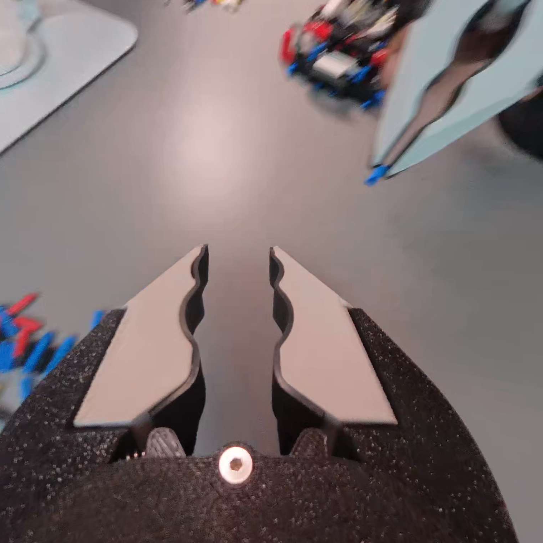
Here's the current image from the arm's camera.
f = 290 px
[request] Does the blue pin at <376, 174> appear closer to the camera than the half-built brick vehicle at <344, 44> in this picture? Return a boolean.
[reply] true
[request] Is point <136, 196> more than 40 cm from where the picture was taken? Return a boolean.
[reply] false
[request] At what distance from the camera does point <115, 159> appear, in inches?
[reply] 9 in
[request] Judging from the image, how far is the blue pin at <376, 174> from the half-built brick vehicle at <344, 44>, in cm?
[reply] 18 cm
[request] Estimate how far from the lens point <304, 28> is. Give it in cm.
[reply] 28 cm
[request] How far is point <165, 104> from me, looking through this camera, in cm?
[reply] 25 cm
